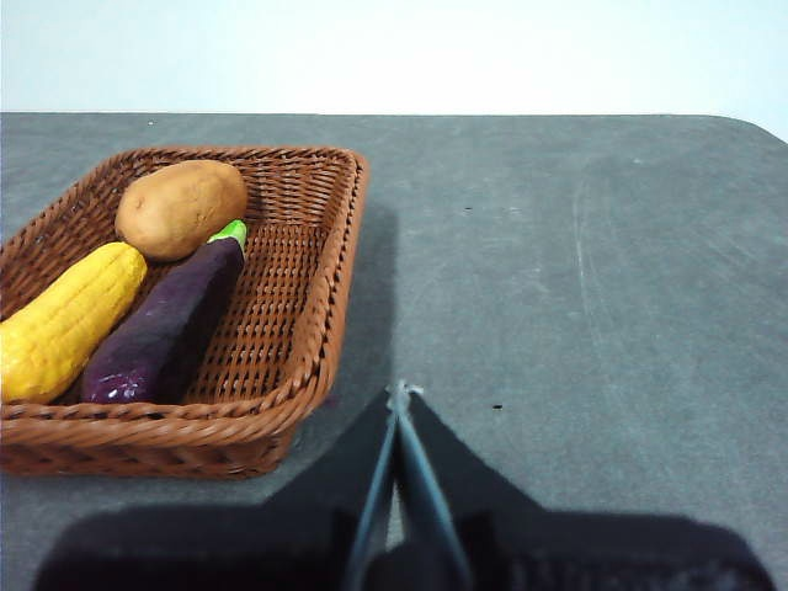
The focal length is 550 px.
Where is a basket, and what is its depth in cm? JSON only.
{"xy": [314, 309], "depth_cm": 26.0}
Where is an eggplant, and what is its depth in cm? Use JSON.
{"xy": [166, 326], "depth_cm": 26.6}
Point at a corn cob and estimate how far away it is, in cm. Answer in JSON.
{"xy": [62, 321], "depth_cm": 26.8}
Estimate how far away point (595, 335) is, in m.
0.344
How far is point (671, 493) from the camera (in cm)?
25.1
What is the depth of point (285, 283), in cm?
37.3
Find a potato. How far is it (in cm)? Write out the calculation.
Location: (182, 207)
Endpoints: (121, 237), (242, 177)
Apparent size = sqrt((242 - 121)^2 + (237 - 177)^2) = 135 px
Real size ≈ 9.0 cm
Distance from the camera = focal length * real size / apparent size = 550 * 9.0 / 135 = 36.7 cm
